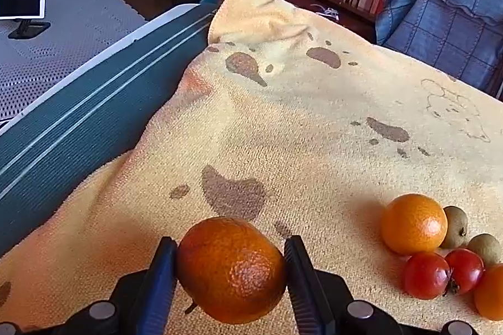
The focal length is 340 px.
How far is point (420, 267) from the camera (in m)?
0.16
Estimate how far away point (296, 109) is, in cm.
26.8
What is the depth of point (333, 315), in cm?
7.6
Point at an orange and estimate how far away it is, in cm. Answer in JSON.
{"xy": [232, 271], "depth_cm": 10.1}
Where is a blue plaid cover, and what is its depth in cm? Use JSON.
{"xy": [442, 18], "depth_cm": 106.2}
